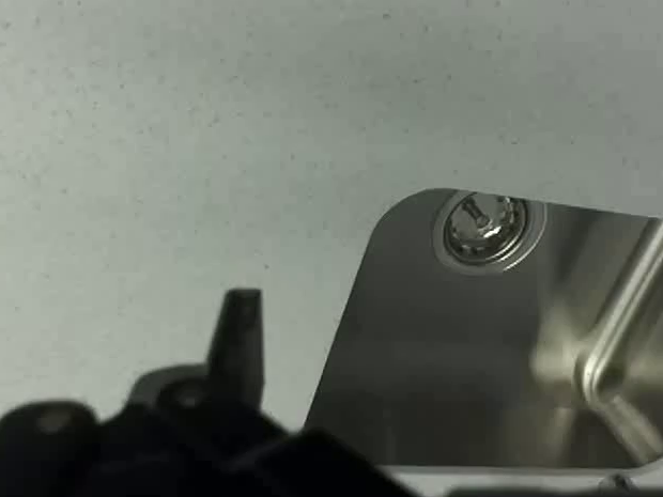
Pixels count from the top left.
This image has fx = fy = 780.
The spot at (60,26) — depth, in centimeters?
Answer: 41 centimeters
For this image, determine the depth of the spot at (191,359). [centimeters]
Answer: 55 centimeters
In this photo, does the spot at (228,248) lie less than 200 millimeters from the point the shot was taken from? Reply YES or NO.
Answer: NO
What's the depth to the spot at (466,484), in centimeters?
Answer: 70 centimeters
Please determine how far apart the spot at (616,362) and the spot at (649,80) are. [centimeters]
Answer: 42 centimeters
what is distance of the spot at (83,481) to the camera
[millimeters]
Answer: 104 millimeters
